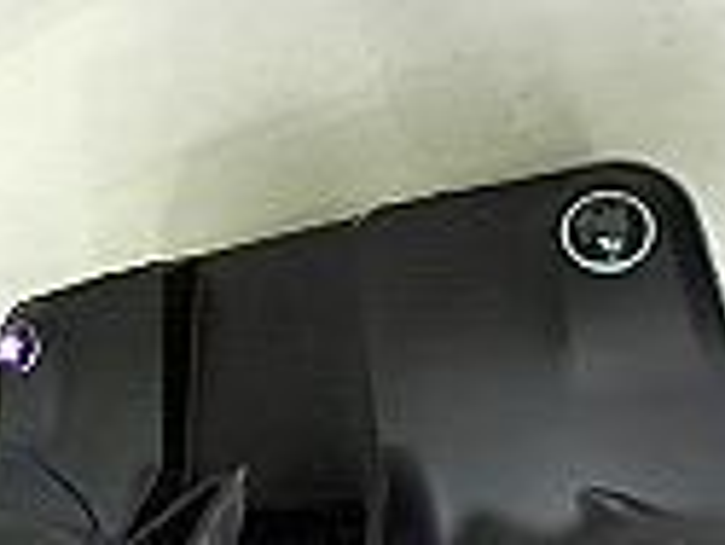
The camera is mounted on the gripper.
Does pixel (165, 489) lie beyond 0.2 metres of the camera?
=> yes
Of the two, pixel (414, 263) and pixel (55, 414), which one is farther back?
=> pixel (55, 414)
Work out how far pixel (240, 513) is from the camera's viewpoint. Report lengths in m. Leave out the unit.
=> 0.155
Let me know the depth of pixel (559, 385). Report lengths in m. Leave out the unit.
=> 0.345
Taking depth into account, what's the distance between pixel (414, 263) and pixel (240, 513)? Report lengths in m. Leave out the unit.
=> 0.255
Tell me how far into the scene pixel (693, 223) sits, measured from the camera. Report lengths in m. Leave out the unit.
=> 0.336
